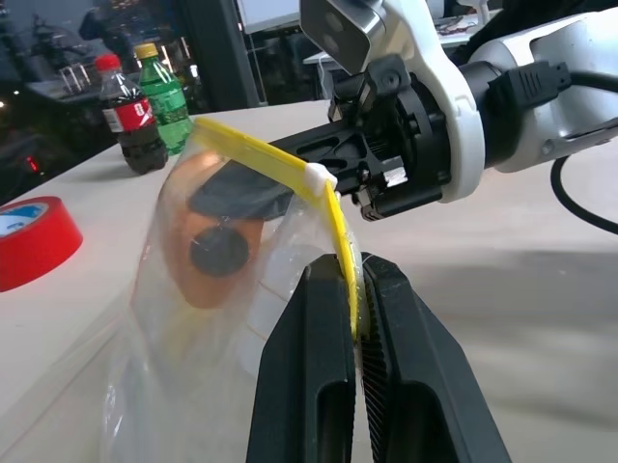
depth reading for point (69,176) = 59.8 centimetres
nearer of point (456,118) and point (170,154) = point (456,118)
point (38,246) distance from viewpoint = 34.3 centimetres
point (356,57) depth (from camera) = 16.4 centimetres
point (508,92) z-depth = 14.3 centimetres
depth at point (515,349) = 18.1 centimetres
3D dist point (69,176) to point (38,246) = 30.7 centimetres
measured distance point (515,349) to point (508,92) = 11.9 centimetres
